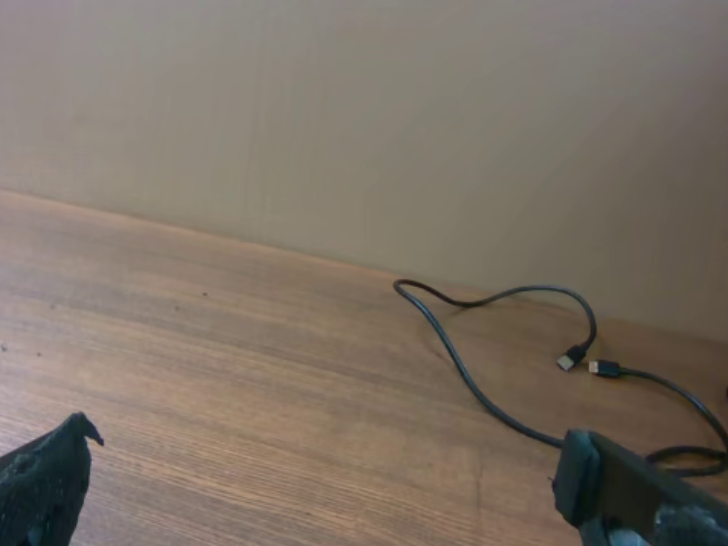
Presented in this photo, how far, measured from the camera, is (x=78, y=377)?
0.359 metres

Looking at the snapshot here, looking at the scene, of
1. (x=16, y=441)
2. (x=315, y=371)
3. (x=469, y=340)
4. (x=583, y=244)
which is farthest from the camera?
(x=583, y=244)

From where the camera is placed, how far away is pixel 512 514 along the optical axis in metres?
0.325

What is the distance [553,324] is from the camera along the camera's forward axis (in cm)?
58.1

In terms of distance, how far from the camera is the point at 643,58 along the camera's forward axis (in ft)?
1.689

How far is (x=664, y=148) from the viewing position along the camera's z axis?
54.3cm

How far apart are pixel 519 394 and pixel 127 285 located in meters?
0.391

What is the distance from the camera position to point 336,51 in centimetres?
54.6

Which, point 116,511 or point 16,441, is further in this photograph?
point 16,441

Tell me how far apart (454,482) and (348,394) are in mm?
106

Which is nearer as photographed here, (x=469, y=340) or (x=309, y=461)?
(x=309, y=461)

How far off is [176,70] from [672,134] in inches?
21.93

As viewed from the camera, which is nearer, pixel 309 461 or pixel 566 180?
pixel 309 461

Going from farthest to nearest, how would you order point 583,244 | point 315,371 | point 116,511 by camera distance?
point 583,244 > point 315,371 > point 116,511

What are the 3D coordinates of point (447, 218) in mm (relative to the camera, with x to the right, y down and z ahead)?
(100, -65, 604)

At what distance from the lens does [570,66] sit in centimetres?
52.5

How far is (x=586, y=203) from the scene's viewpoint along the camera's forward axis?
57.6 cm

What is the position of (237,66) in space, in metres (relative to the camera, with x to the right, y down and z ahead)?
(-0.148, -0.241, 0.564)

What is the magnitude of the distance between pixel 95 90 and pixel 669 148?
0.669 m

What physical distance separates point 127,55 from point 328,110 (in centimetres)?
25.5

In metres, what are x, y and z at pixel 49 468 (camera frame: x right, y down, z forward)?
(-0.052, 0.032, 0.078)

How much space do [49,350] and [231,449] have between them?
0.181 metres

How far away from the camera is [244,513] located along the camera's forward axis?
287mm
